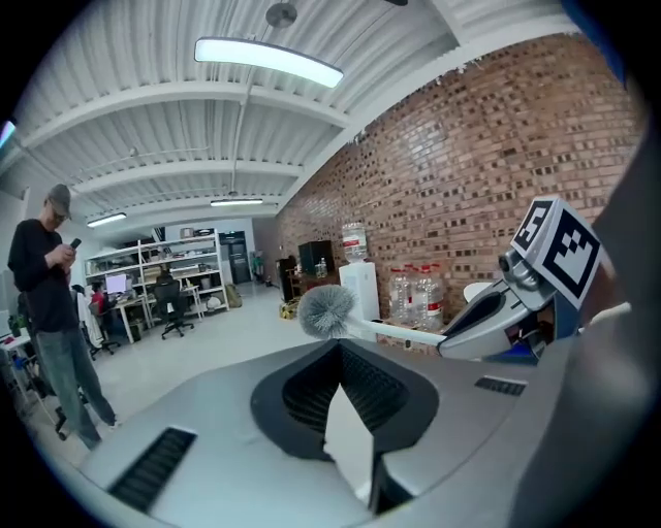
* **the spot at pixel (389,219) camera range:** 1.6m
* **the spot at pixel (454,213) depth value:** 1.1m
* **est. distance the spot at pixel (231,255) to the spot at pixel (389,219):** 5.3m
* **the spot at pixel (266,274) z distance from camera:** 6.0m
